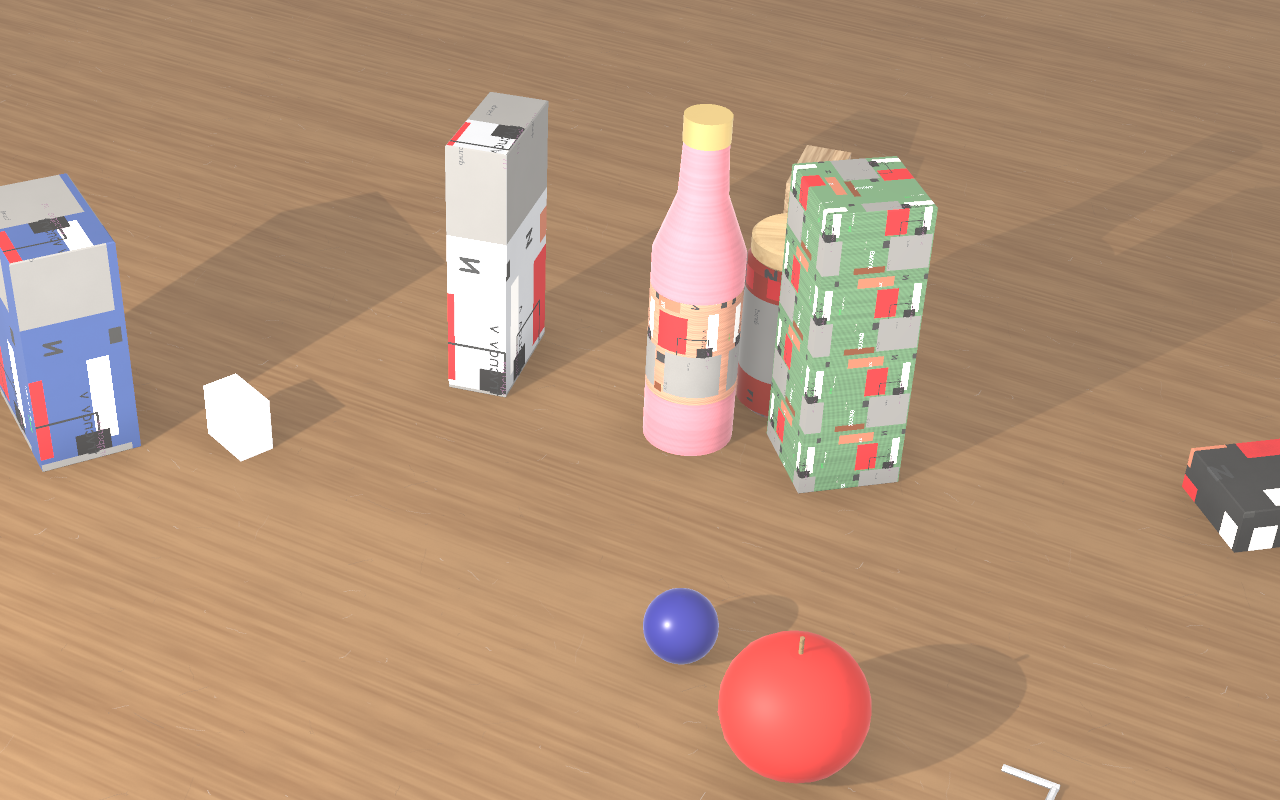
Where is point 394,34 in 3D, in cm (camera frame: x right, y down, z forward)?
(-23.4, -34.8, 180.2)

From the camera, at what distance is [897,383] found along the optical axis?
3.882 ft

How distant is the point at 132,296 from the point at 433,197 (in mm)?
267

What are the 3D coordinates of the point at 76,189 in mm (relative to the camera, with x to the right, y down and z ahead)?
(-356, -133, 1196)

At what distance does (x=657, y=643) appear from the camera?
1.05 metres

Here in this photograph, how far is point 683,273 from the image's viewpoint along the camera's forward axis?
3.838 feet

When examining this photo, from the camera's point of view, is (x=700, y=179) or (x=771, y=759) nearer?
(x=771, y=759)

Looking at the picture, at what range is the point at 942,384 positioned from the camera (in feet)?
4.36

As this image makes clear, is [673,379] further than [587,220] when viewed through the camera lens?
No

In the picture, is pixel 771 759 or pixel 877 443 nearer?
pixel 771 759

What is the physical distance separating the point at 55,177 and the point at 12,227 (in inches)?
2.68

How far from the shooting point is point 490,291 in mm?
1248

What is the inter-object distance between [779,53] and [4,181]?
71.9cm

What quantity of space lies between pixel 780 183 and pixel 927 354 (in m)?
0.28

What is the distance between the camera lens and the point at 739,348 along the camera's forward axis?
127.7cm

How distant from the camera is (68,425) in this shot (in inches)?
46.88

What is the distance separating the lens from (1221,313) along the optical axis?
1428mm

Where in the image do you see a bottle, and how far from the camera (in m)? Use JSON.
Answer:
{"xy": [696, 297], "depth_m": 1.177}
